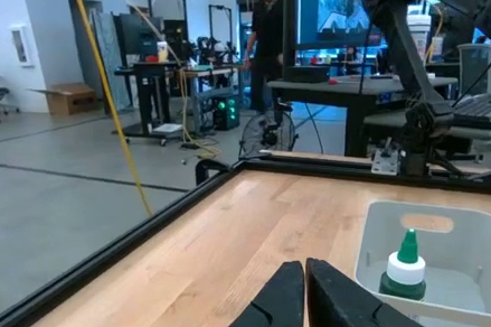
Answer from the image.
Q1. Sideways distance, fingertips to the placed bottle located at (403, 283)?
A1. Looks like 9.4 cm right.

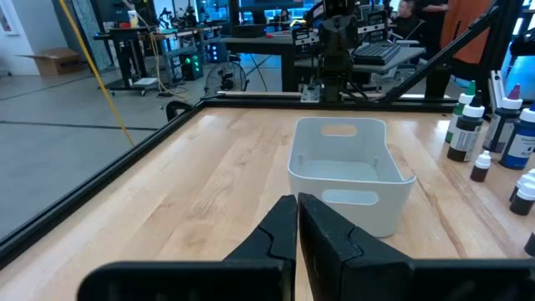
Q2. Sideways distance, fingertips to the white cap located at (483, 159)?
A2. Looks like 31.3 cm right.

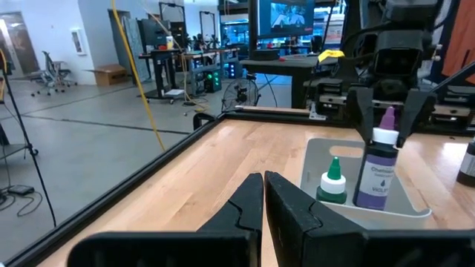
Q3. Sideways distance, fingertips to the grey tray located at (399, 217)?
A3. Looks like 14.9 cm right.

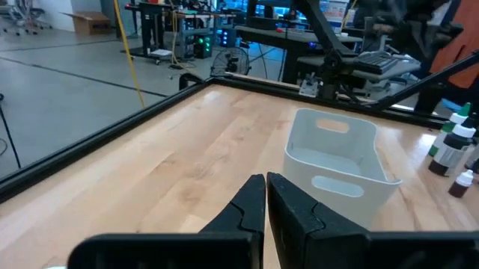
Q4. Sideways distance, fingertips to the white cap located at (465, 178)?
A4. Looks like 35.0 cm right.

